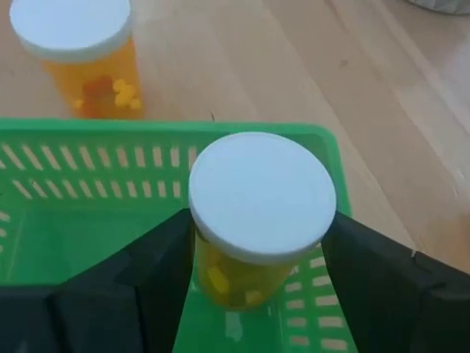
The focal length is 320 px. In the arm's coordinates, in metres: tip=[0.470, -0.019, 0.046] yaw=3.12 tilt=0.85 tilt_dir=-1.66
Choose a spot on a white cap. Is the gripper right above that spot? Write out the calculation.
White cap: pixel (260, 196)
Going straight down, the gripper lands at: (257, 230)
Gap right in the picture ≈ -0.003 m
Gap up in the picture ≈ 0.001 m
Picture right, in the arm's axes = (cos(yaw), sin(yaw)) = (cos(3.12), sin(3.12)) = (-1.000, 0.022)
Picture up, in the arm's axes = (-sin(yaw), cos(yaw)) = (-0.022, -1.000)
Move = gap right * picture right + gap up * picture up = -0.003 * (-1.000, 0.022) + 0.001 * (-0.022, -1.000) = (0.003, -0.001) m
Goal = tip + move = (0.470, -0.019) + (0.003, -0.001) = (0.473, -0.020) m
Distance to move = sqrt(0.003^2 + (-0.001)^2) = 0.003 m
Lined up (within 0.02 m)? 0.003 < 0.02, so yes
